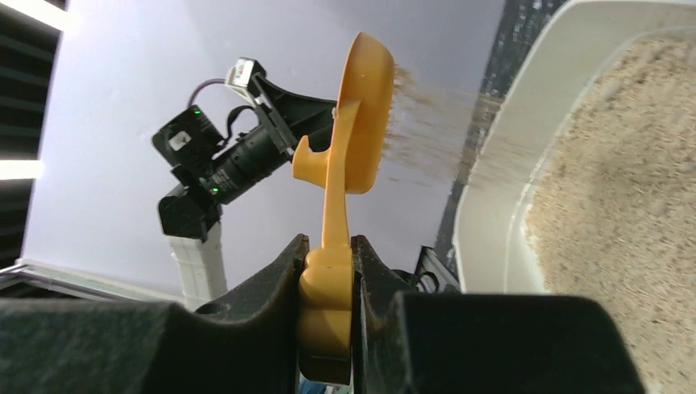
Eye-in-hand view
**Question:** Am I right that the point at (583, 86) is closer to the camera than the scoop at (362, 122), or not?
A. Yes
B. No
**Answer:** B. No

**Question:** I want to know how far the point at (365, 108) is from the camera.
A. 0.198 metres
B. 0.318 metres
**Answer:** A. 0.198 metres

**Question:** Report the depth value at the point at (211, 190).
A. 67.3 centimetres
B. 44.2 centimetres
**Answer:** B. 44.2 centimetres

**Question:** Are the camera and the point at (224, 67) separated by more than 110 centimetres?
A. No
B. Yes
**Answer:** A. No

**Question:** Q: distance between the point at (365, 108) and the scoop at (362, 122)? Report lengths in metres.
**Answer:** 0.008 metres.

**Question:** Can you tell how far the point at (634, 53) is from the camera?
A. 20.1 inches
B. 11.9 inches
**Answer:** B. 11.9 inches

